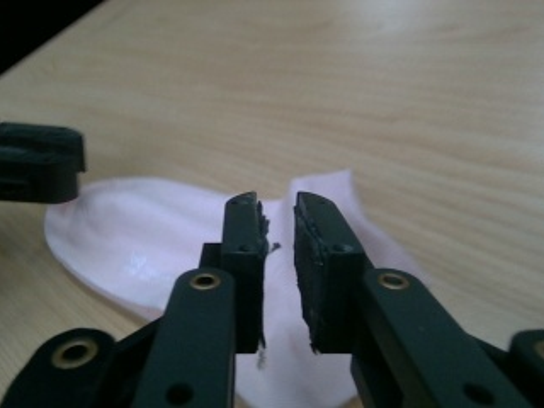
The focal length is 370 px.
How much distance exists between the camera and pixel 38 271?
0.675 feet

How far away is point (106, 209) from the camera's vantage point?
0.669 feet

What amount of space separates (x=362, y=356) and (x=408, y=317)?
0.017 m

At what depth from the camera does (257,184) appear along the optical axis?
20.3cm

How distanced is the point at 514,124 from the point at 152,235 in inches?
7.35

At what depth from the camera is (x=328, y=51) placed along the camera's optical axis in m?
0.267

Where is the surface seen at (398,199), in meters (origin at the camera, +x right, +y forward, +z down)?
(0.058, 0.174, -0.002)

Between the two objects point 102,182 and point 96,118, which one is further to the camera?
point 96,118

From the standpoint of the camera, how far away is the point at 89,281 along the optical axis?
0.601 feet

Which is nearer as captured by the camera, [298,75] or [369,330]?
[369,330]

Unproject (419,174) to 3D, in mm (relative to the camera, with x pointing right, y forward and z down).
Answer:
(69, 179, -14)

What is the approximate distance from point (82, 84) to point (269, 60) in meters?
0.200

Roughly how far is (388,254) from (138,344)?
117 mm

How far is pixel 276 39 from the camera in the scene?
0.981 ft

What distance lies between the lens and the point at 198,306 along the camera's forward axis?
6.4 centimetres

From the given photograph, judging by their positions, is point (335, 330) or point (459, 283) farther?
point (459, 283)

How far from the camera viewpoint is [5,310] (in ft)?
0.634
